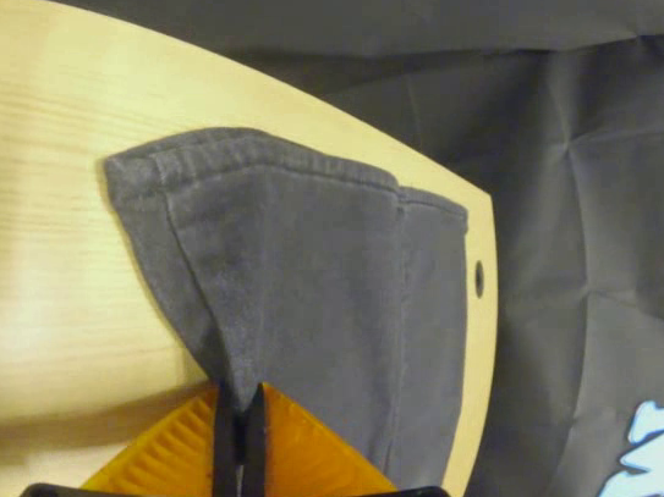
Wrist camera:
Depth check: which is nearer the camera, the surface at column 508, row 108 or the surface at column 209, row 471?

the surface at column 209, row 471

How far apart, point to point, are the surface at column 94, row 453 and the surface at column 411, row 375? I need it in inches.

11.6 inches

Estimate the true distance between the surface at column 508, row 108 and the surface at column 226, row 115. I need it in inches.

41.4 inches

